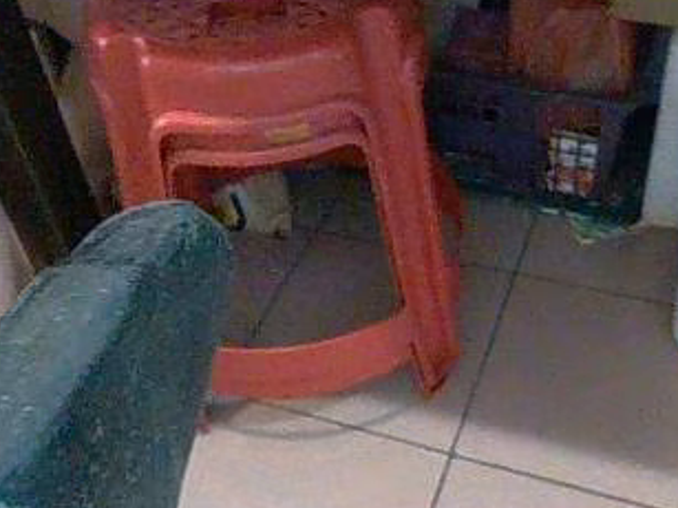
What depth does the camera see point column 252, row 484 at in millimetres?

About 960mm.

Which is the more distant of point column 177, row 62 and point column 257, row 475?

Point column 257, row 475 is deeper.

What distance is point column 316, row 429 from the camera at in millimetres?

Approximately 994mm.

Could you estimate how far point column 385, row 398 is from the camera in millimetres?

1008mm, roughly.

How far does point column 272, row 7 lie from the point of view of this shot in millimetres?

Close to 755mm.

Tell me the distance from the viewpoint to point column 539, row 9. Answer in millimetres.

Maybe 1040mm.

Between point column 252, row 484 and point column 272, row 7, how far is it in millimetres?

My estimate is 492mm.

